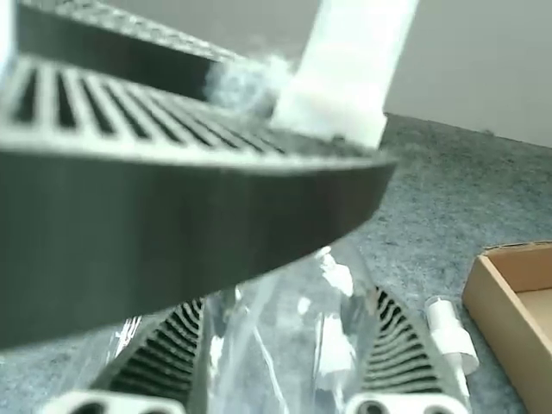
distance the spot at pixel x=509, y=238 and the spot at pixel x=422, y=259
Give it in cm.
7.3
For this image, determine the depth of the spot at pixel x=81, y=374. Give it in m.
0.209
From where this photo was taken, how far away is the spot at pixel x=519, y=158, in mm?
372
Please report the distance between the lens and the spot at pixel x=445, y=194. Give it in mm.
332
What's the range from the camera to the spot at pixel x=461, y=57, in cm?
38.3
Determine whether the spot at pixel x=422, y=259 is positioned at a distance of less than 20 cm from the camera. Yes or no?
No.
